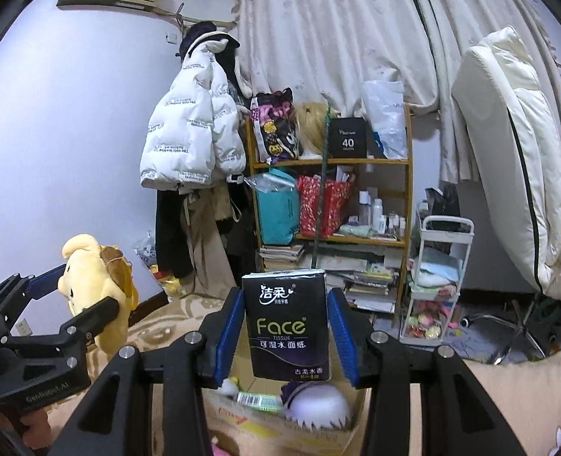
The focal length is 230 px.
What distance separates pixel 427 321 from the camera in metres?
0.79

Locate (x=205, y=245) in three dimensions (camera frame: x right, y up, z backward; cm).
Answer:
(-37.6, -8.6, -112.4)

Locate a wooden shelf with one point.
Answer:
(369,240)

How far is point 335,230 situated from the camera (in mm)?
981

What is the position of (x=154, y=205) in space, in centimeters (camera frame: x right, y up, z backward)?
(-71.5, 12.9, -117.8)

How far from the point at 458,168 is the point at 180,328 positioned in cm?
114.9

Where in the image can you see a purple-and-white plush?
(317, 400)

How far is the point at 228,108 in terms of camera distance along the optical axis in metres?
0.90

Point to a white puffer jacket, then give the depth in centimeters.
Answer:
(189,138), 76.9 centimeters

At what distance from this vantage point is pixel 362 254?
1.00m

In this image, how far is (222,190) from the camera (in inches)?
43.59

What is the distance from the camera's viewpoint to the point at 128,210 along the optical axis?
1.05 m

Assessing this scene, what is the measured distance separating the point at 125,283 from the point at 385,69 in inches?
43.52

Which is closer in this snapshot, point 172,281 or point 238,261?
point 172,281

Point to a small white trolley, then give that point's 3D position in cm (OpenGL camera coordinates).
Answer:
[437, 280], at (55.6, -18.5, -66.7)

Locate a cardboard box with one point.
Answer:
[287,434]

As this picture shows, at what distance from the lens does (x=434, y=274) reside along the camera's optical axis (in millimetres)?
689

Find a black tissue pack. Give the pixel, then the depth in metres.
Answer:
(287, 322), 0.112 metres

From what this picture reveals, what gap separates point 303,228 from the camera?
101.0 centimetres

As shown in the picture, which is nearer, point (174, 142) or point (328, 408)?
point (328, 408)

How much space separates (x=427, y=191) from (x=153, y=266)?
1315mm

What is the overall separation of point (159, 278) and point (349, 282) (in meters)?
0.97

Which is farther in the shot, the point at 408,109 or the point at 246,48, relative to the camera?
the point at 246,48
